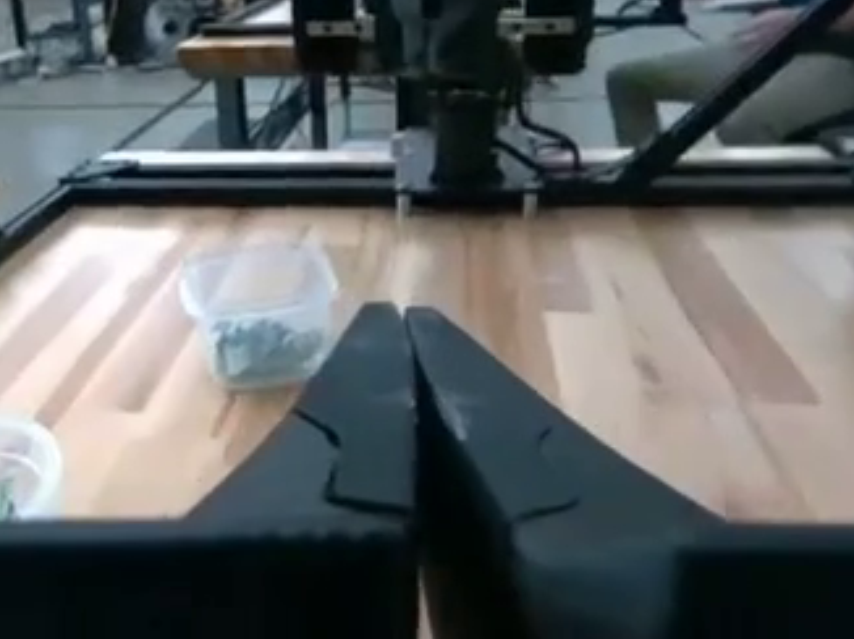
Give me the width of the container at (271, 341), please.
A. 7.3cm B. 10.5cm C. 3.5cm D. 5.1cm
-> A
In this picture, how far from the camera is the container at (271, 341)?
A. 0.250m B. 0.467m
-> B
